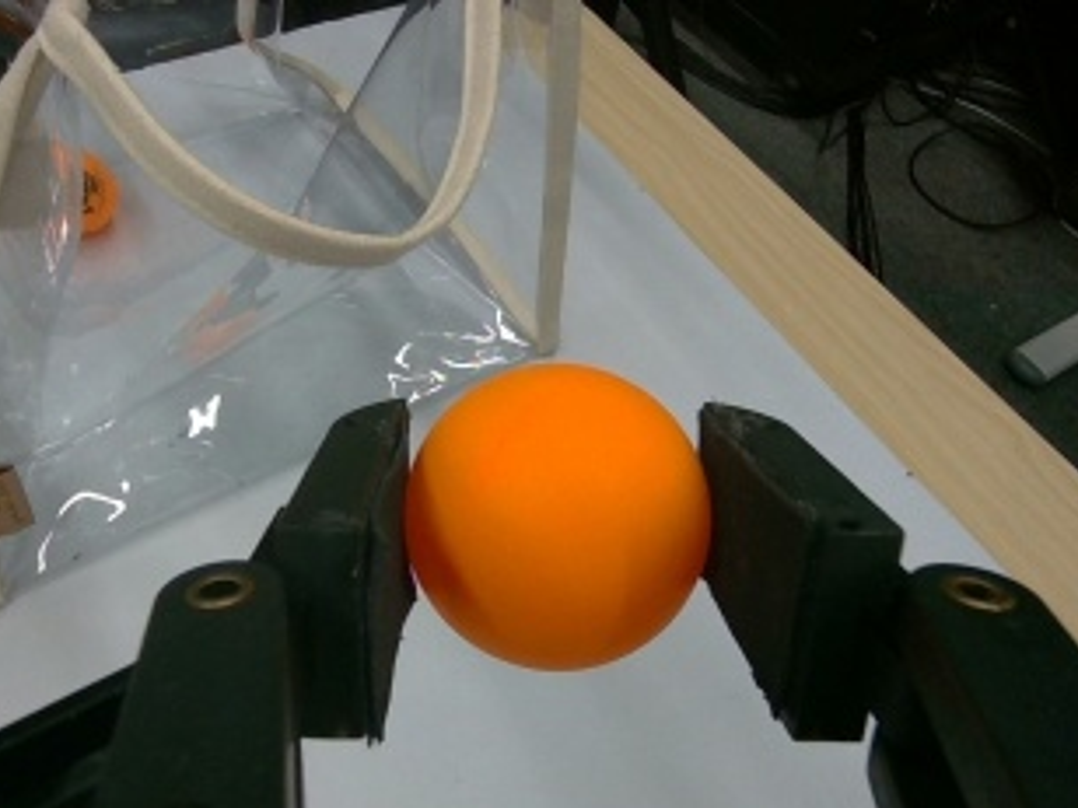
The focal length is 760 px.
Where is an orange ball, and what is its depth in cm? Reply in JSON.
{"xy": [558, 515], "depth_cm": 8.0}
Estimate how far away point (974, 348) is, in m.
1.24
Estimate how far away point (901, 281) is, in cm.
129.9
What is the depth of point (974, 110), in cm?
155.7
